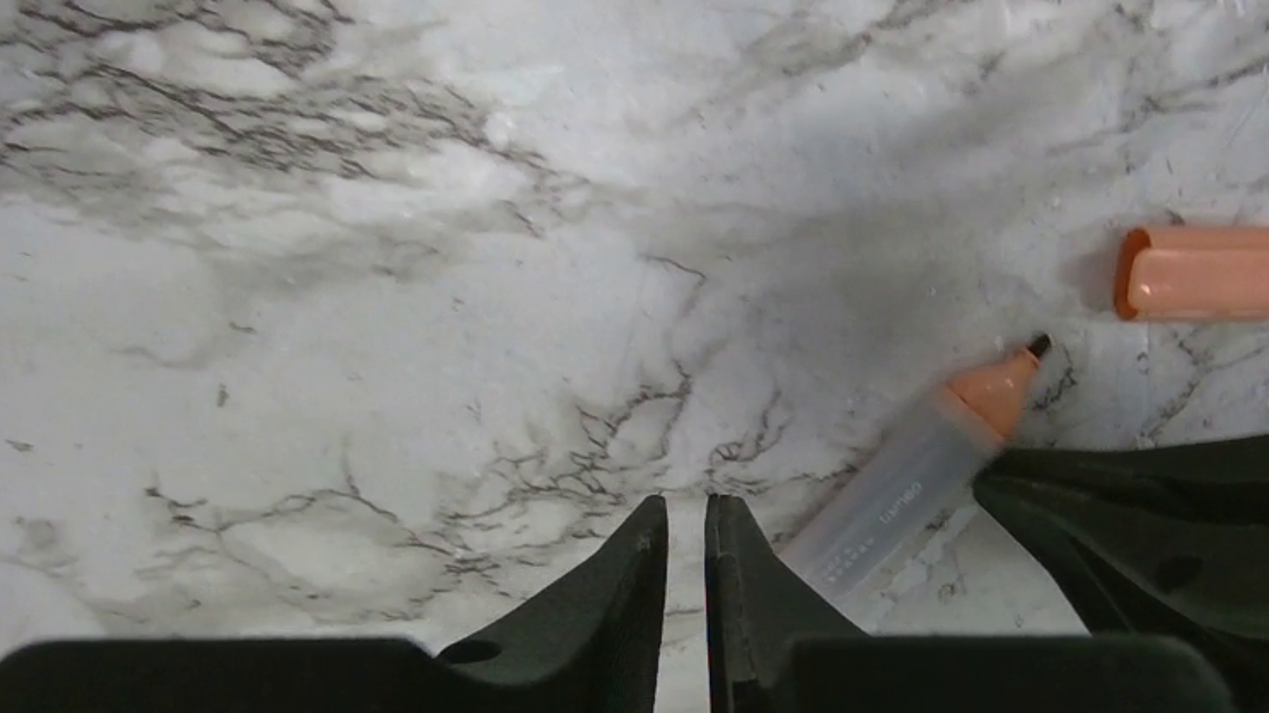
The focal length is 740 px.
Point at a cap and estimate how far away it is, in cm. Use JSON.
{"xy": [1210, 273], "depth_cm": 17.3}
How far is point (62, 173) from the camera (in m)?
0.171
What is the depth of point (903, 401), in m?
0.197
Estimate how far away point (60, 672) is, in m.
0.033
